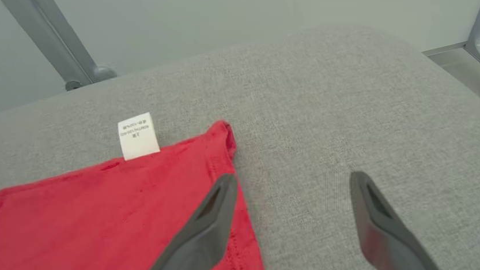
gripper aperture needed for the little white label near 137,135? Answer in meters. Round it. 0.03 meters
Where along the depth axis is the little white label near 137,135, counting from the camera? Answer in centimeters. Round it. 21 centimeters
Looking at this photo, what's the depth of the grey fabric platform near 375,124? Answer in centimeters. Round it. 23 centimeters
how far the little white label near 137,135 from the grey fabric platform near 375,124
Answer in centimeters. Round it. 19 centimeters
